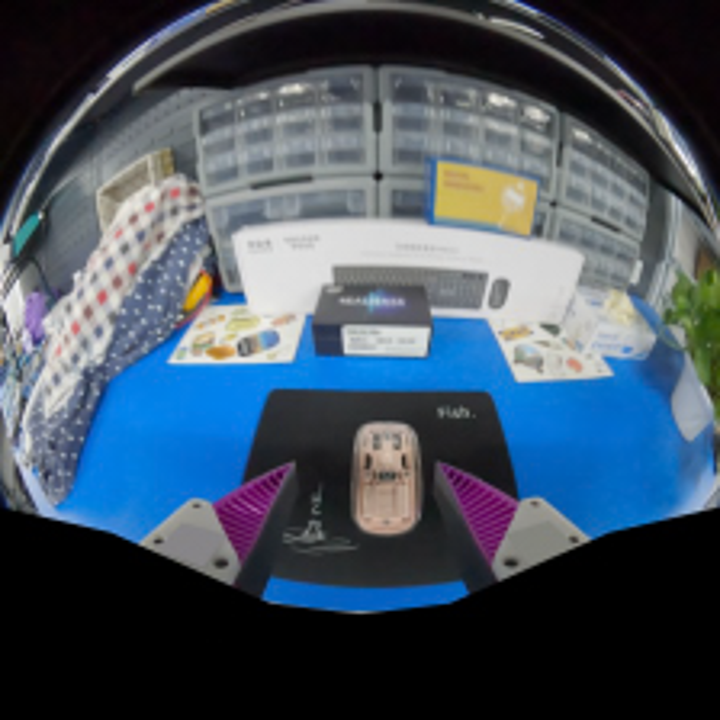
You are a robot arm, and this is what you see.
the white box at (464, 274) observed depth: 14.6 inches
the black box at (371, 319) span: 5.5 inches
